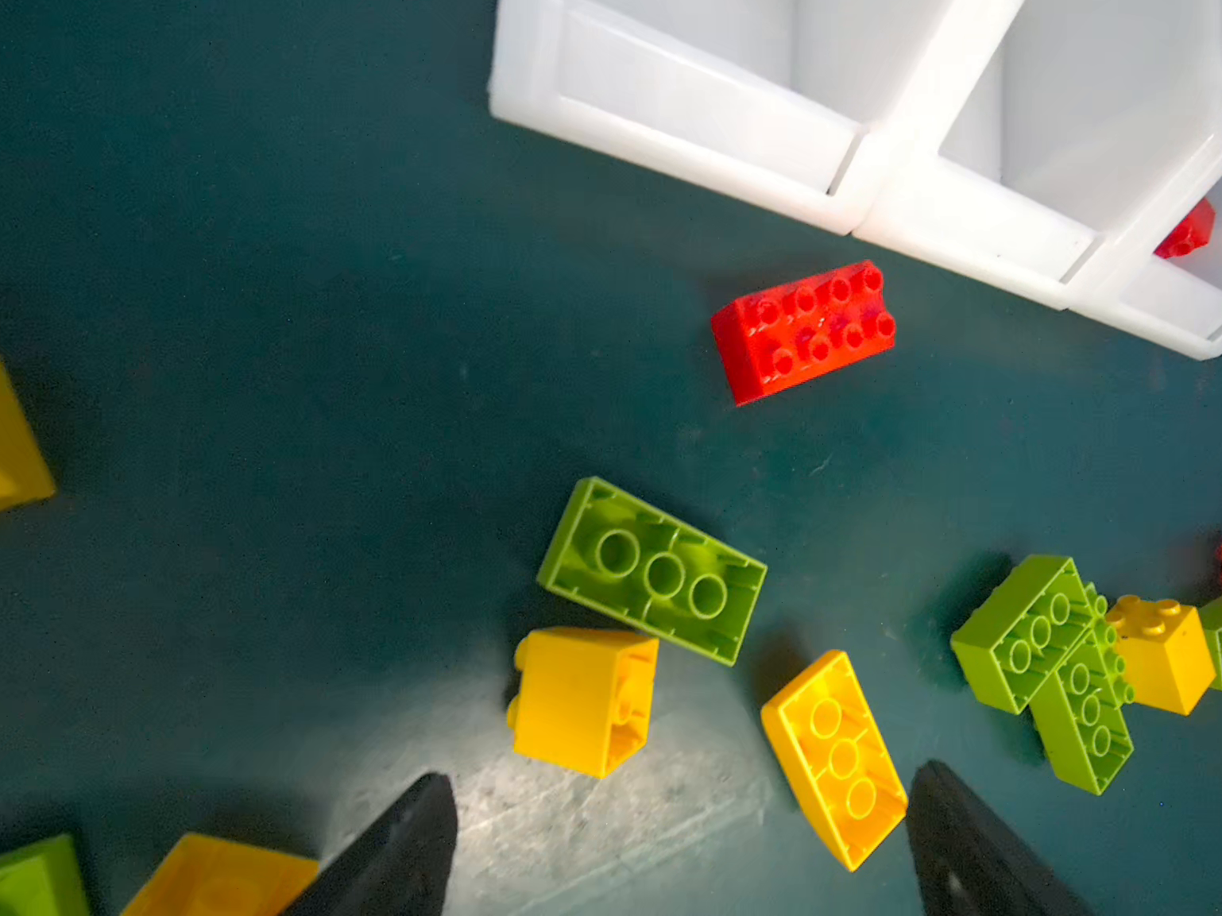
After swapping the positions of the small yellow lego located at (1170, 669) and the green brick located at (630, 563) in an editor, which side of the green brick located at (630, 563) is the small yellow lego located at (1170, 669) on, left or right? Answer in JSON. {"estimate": "left"}
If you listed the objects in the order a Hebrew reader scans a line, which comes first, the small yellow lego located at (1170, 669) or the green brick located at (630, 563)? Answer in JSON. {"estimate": "the small yellow lego"}
